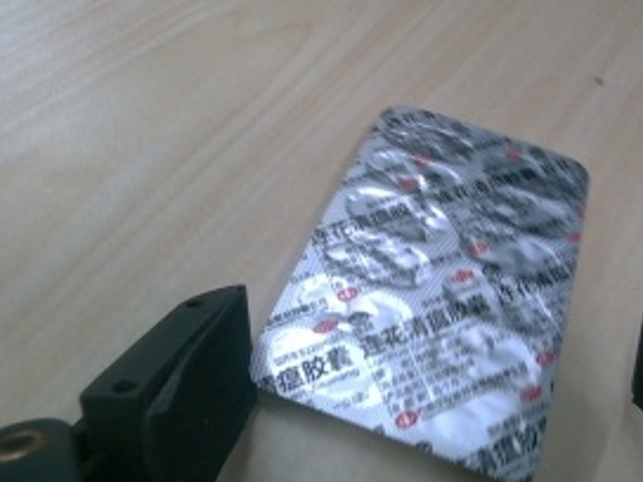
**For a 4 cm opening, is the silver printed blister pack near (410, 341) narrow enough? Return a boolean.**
false

